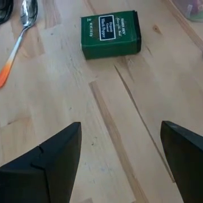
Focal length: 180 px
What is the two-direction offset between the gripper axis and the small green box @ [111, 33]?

left 0.6cm / up 5.3cm

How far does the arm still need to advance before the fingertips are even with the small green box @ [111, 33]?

16.7cm

